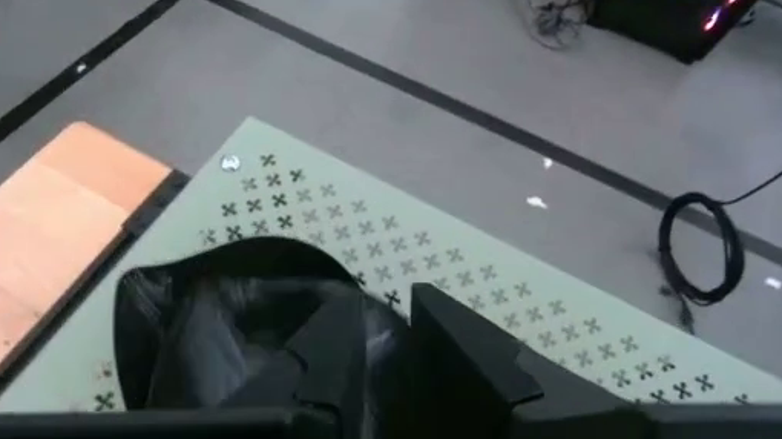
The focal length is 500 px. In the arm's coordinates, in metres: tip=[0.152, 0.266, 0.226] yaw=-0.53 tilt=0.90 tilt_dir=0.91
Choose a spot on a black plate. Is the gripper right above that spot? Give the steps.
Black plate: at (212, 315)
Going straight down, the gripper lands at: (296, 432)
Error right in the picture ≈ -0.043 m
Error up in the picture ≈ 0.018 m
Picture right, in the arm's axes = (cos(yaw), sin(yaw)) = (cos(-0.53), sin(-0.53)) = (0.863, -0.506)
Picture up, in the arm's axes = (-sin(yaw), cos(yaw)) = (0.506, 0.863)
Move = error right × picture right + error up × picture up = -0.043 × (0.863, -0.506) + 0.018 × (0.506, 0.863) = (-0.028, 0.037) m
Target = tip + move = (0.152, 0.266) + (-0.028, 0.037) = (0.124, 0.303) m
Distance to move = √((-0.028)² + 0.037²) = 0.046 m
Lined up (within 0.02 m)? 0.046 ≥ 0.02, so no
